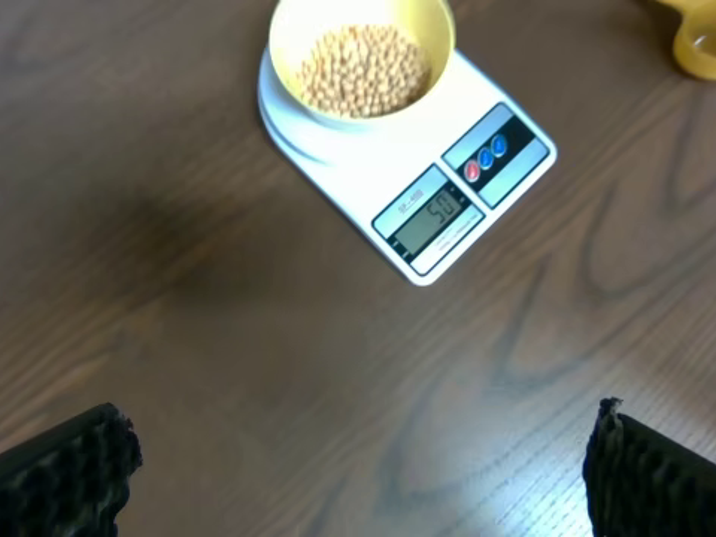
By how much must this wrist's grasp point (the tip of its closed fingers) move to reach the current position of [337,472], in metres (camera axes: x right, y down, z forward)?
(-0.015, 0.109, 0.244)

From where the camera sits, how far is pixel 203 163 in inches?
15.33

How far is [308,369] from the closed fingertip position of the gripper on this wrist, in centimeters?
26.5

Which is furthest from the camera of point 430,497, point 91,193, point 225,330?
point 91,193

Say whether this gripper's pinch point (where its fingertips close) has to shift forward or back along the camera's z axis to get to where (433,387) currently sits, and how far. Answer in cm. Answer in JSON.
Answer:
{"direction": "forward", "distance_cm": 25.4}

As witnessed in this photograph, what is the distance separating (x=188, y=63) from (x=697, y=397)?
474 millimetres

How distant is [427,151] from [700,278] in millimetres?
228

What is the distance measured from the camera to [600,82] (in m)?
0.394

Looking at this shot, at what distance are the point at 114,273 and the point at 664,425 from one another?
421 mm

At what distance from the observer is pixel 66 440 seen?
0.258ft

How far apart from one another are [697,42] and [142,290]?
1.589ft

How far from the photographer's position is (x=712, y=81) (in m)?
0.392

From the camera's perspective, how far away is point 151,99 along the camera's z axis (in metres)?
0.402

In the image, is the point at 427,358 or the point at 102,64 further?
the point at 102,64

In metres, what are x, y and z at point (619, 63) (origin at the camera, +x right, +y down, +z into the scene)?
(0.218, -0.171, 0.397)

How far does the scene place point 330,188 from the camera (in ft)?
1.168

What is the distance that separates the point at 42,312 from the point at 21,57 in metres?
0.224

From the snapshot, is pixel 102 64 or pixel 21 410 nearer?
pixel 21 410

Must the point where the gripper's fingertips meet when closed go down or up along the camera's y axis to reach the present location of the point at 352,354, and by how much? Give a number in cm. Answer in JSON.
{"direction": "down", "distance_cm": 2.9}

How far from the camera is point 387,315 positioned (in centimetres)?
36.1

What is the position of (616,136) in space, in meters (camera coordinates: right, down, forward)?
(0.208, -0.106, 0.385)

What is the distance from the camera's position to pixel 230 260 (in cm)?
37.2

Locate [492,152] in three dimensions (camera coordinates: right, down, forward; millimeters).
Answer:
(102, -87, 364)

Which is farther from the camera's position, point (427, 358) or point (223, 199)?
point (223, 199)

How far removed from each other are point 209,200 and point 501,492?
0.305 m

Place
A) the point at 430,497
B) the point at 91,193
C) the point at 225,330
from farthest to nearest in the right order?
1. the point at 91,193
2. the point at 225,330
3. the point at 430,497

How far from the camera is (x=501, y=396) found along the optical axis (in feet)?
1.138
